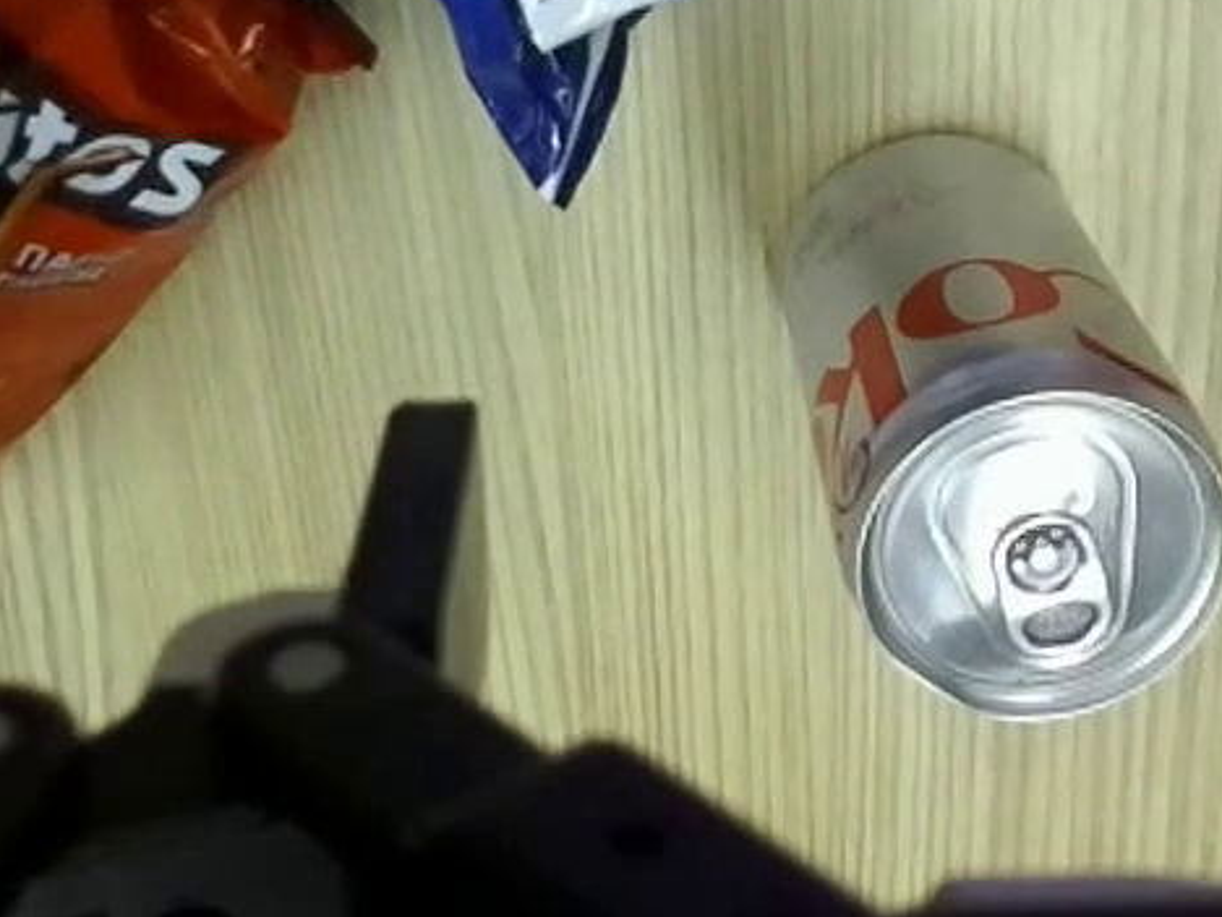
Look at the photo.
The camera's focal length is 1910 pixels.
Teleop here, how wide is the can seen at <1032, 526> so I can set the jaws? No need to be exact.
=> about 0.05 m
